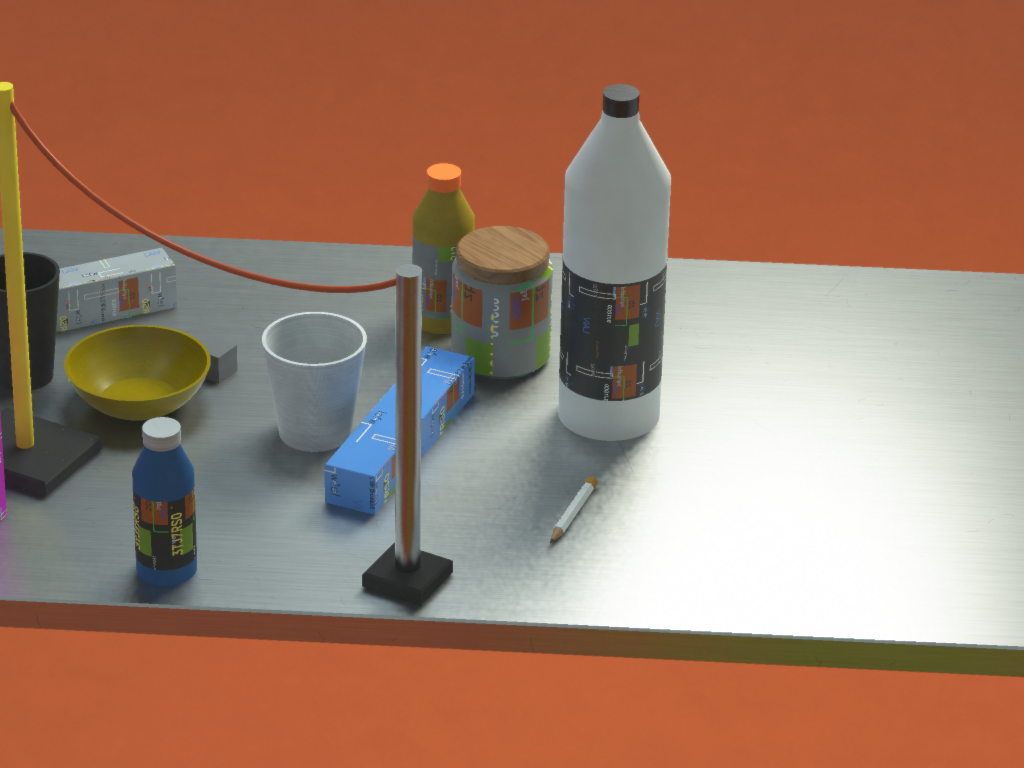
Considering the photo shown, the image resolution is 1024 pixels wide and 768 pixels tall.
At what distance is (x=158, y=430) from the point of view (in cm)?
288.6

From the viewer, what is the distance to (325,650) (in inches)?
170.37

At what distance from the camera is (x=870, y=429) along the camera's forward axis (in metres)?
3.159

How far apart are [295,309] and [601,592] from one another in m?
0.512

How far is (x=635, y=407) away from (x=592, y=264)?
14.5cm

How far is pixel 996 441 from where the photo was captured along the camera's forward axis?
314.6 centimetres

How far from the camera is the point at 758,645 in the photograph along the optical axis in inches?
114.29

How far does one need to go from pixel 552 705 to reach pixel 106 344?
119.3 centimetres

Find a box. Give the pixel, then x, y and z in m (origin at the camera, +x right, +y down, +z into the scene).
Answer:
(373,439), at (-0.115, 0.046, 3.059)

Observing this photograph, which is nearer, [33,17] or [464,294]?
[464,294]

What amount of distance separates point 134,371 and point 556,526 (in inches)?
17.07

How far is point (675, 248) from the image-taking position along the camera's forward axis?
515.9 centimetres

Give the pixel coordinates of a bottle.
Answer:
(614, 277)

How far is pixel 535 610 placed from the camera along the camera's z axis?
9.581ft

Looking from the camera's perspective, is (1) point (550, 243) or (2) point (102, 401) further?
(1) point (550, 243)

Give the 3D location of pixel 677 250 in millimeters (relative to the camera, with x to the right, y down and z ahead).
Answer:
(232, -187, 5154)

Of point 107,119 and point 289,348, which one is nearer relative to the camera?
point 289,348

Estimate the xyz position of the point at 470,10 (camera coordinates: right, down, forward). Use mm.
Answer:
(-65, -589, 5793)

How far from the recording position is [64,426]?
3111mm
